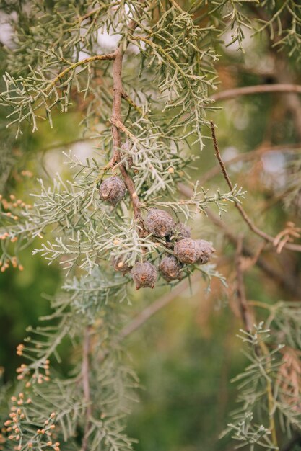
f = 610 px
The Euclidean distance from the cypress cone at (x=112, y=190) to the thin twig at (x=242, y=288) measures 23.6 cm.
Measured from the camera, the cypress cone at (x=112, y=190) is 42.8 cm away.
Between pixel (x=141, y=225) and pixel (x=230, y=52), the distance is 43.6 cm.
Along the camera's viewing axis, the thin twig at (x=242, y=288) is 61.2 cm out.
Between pixel (x=94, y=242) and pixel (x=298, y=111), the lens is nearest to pixel (x=94, y=242).
